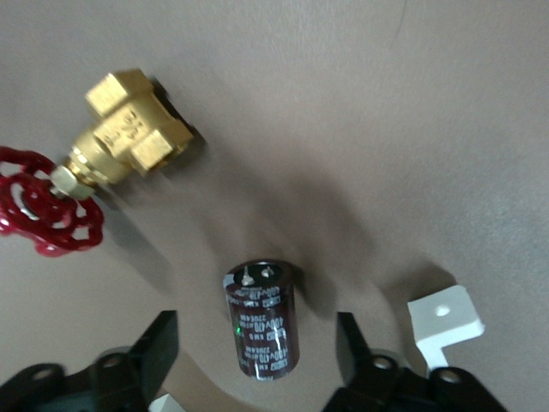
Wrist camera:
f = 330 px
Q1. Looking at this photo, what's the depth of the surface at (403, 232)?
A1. 14.2 cm or so.

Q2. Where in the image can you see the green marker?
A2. I can't see the green marker here.

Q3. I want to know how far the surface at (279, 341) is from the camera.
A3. About 14.0 cm.

